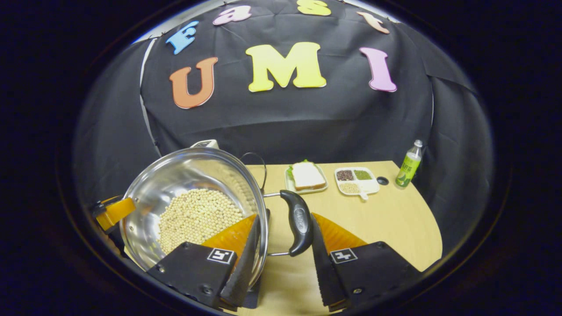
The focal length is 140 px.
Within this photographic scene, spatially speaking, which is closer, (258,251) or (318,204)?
(258,251)

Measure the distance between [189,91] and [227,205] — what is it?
27.77 inches

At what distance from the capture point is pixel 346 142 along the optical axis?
0.678m

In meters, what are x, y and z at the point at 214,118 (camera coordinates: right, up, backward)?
(-0.339, 0.244, -0.626)

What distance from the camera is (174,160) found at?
0.210 metres

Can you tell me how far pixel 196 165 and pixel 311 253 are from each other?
0.328 m

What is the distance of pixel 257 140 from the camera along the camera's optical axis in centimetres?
69.6

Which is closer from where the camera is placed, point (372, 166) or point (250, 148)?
point (372, 166)

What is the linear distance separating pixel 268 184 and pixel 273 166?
0.413ft

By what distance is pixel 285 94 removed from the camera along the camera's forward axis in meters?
0.587

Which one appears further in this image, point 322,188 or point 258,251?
point 322,188

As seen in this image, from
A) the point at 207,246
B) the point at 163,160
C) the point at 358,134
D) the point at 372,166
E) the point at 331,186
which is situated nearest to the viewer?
the point at 207,246

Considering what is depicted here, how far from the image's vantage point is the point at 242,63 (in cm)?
50.6

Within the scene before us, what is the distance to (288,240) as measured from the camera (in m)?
0.308

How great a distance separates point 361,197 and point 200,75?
36.76 inches

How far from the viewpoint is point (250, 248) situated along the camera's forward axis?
0.262 feet

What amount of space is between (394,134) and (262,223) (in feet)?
2.810

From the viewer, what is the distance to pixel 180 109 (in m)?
0.556

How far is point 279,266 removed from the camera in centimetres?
23.7

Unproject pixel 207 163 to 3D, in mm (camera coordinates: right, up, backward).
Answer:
(-122, -4, -210)

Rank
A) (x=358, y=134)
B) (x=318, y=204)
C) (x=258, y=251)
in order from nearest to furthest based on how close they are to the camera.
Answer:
(x=258, y=251) → (x=318, y=204) → (x=358, y=134)

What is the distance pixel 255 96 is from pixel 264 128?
18.7 cm

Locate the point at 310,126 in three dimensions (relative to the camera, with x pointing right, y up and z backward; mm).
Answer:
(138, 189, -653)
